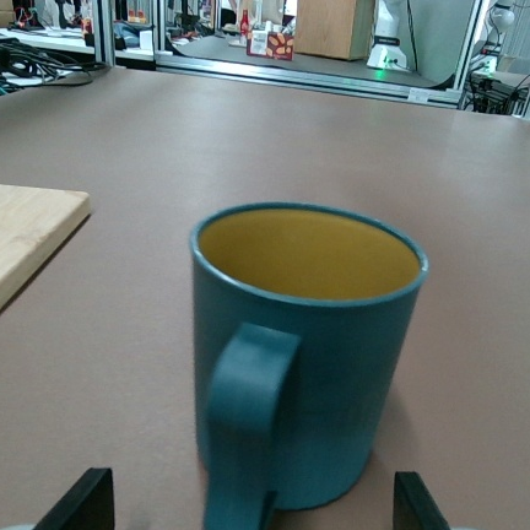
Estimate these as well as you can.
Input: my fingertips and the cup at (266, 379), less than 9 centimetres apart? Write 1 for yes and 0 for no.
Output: 1
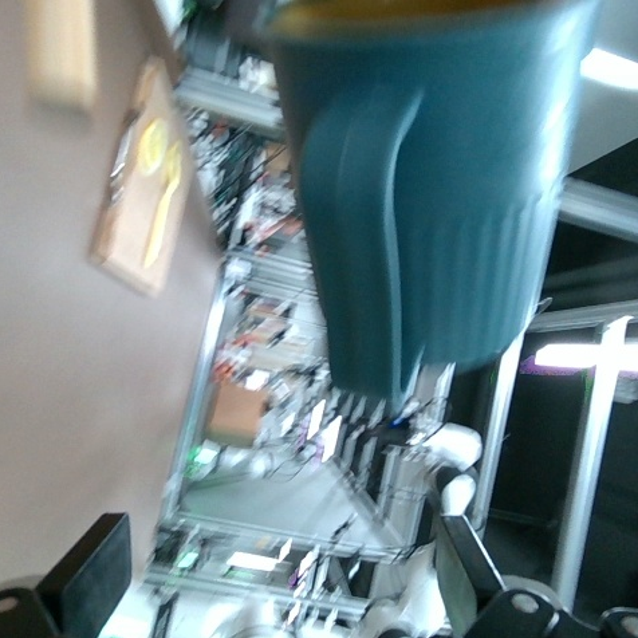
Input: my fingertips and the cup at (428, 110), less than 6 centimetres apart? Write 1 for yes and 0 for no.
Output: 0
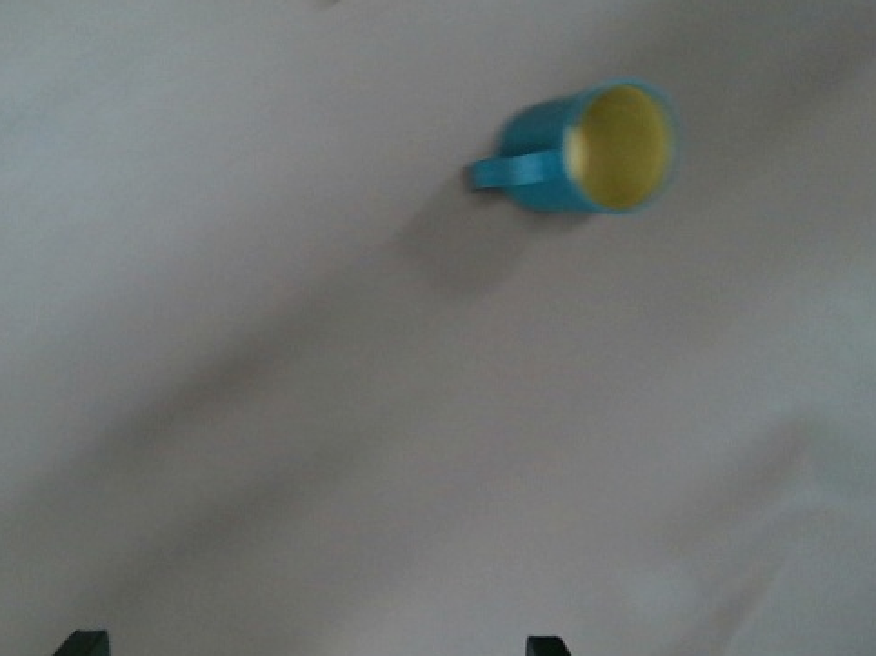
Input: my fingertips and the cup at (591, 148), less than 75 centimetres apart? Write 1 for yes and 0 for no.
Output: 1
